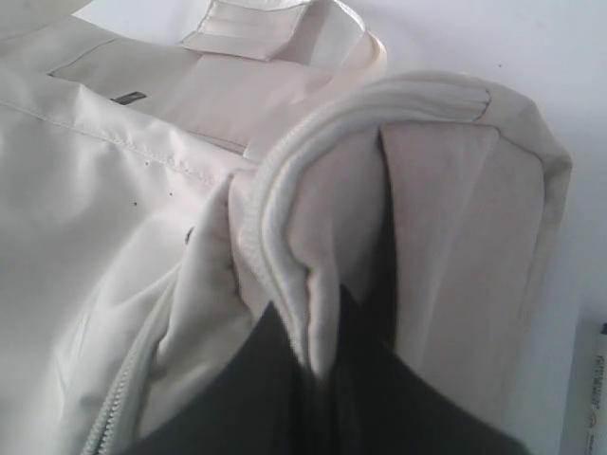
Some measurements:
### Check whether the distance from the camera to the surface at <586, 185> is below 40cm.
Yes.

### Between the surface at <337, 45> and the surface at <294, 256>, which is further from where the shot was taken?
The surface at <337, 45> is further.

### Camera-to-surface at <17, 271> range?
The surface at <17, 271> sits about 26.7cm away.

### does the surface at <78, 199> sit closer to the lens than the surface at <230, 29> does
Yes.

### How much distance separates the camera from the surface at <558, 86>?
Roughly 28.3cm from the viewpoint.

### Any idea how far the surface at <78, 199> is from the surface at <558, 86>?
About 29.5cm.

